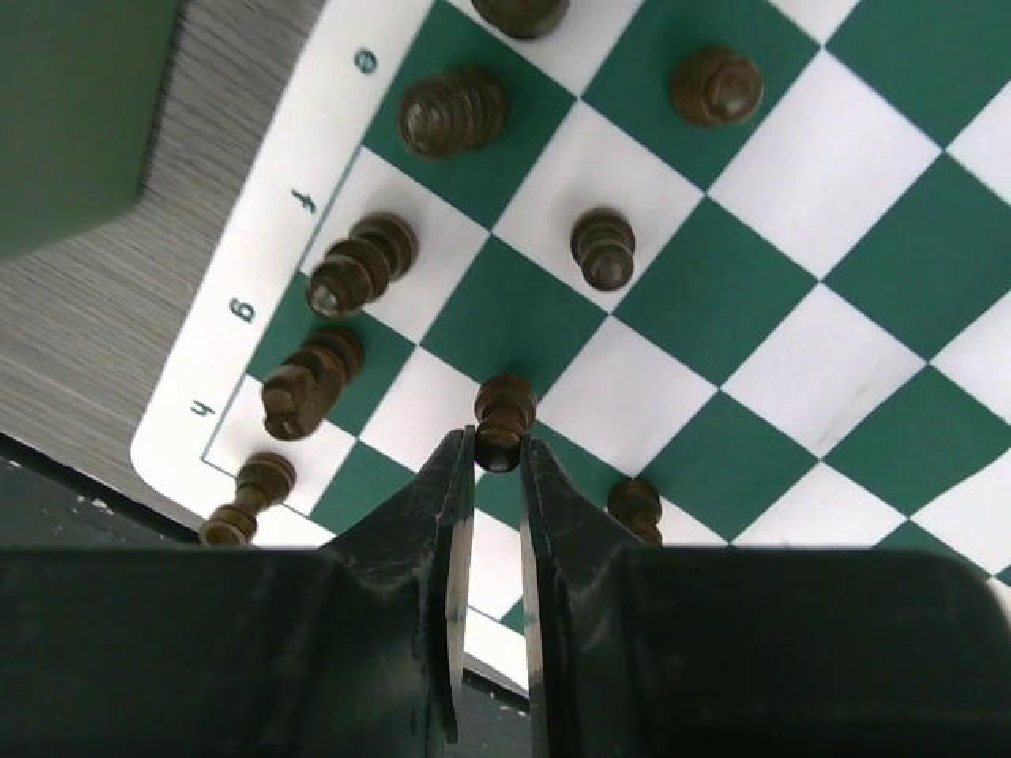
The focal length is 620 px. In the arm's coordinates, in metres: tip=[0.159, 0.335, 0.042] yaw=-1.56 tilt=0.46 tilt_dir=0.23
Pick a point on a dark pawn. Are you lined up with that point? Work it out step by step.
Dark pawn: pixel (501, 414)
Going straight down, the gripper lands at: (496, 452)
Error right in the image ≈ 0.001 m
Error up in the image ≈ 0.009 m
Image right, in the arm's axes = (cos(yaw), sin(yaw)) = (cos(-1.56), sin(-1.56)) = (0.011, -1.000)
Image up, in the arm's axes = (-sin(yaw), cos(yaw)) = (1.000, 0.011)
Move = error right × image right + error up × image up = 0.001 × (0.011, -1.000) + 0.009 × (1.000, 0.011) = (0.009, -0.001) m
Target = tip + move = (0.159, 0.335) + (0.009, -0.001) = (0.168, 0.334) m
Distance to move = √(0.009² + (-0.001)²) = 0.009 m
Lined up (within 0.02 m)? 0.009 < 0.02, so yes
